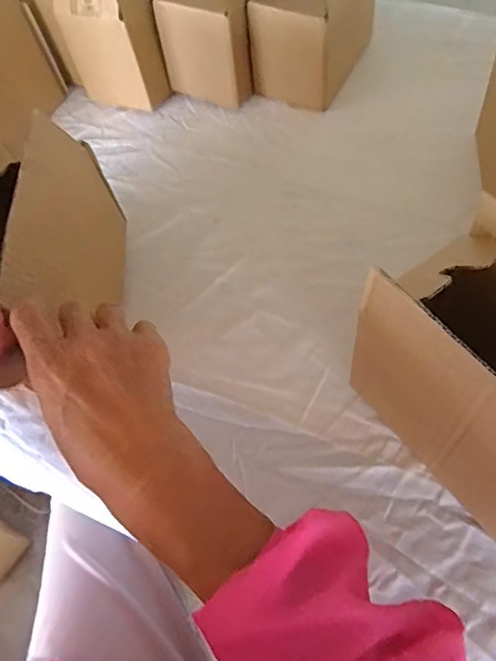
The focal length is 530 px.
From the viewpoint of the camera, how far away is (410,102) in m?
0.610

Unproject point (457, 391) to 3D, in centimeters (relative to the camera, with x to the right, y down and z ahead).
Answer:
(11.1, 3.3, 27.7)

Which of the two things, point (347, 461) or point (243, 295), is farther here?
point (243, 295)

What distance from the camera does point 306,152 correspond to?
583mm

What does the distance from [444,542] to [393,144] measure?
418 mm

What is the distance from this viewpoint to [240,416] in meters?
0.426

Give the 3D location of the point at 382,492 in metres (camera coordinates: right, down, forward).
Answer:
(0.098, 0.117, 0.383)

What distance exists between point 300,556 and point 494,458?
122 mm

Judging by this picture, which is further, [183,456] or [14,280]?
[14,280]

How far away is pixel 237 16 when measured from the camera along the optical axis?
56.4 cm

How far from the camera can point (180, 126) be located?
0.638 m

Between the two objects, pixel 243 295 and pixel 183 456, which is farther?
pixel 243 295

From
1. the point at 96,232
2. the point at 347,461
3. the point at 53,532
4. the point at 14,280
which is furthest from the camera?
the point at 53,532

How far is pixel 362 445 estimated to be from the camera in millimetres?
402

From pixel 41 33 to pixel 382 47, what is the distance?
0.431m

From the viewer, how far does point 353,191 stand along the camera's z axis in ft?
1.770

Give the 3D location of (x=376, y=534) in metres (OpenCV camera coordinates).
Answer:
(0.090, 0.142, 0.371)

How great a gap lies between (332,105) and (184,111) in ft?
0.604

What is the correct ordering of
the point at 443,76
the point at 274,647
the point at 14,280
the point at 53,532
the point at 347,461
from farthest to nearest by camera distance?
the point at 443,76
the point at 53,532
the point at 347,461
the point at 14,280
the point at 274,647

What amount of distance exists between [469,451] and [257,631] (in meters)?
0.157

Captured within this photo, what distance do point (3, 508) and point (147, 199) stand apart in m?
0.820

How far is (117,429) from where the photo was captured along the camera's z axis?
0.865ft

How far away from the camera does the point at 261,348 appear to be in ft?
1.498
